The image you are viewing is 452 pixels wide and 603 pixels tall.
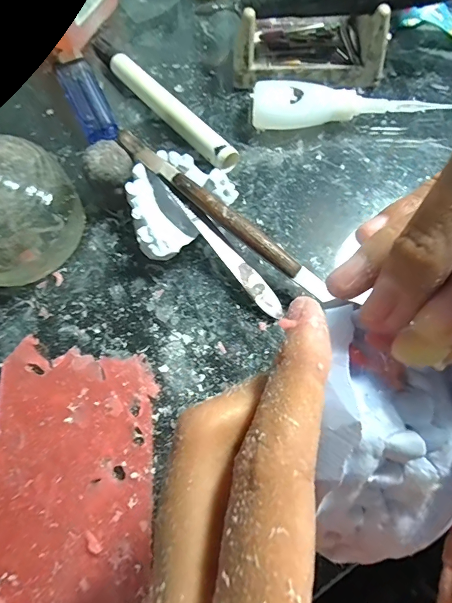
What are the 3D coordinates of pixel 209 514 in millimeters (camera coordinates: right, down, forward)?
(-3, 43, 76)

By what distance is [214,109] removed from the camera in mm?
255

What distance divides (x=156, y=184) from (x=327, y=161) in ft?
0.360

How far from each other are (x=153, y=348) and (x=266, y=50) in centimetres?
22.3

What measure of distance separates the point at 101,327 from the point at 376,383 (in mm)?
153

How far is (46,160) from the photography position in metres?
0.193

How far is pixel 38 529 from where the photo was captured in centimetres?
16.3

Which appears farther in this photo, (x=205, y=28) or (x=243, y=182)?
(x=205, y=28)

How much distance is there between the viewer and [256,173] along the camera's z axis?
0.235m

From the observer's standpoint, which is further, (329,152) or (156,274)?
(329,152)

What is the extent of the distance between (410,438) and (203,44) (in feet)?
0.996

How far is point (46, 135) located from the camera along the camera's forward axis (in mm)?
251

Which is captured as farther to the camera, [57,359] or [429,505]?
[57,359]

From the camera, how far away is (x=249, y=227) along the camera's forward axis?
197mm

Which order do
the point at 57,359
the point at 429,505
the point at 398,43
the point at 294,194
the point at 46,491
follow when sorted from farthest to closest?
the point at 398,43 > the point at 294,194 > the point at 57,359 > the point at 46,491 > the point at 429,505

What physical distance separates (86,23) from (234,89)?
0.396 ft

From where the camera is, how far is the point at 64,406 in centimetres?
18.2

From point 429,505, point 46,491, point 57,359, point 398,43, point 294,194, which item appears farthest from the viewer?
point 398,43

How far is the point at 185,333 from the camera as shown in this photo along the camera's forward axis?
0.196m

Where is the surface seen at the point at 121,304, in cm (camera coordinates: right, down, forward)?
(-5.7, 0.2, 20.5)

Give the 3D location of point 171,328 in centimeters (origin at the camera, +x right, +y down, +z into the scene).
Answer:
(-2.9, 1.4, 19.8)

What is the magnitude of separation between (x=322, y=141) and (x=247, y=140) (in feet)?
0.162

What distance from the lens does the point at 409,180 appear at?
230 millimetres
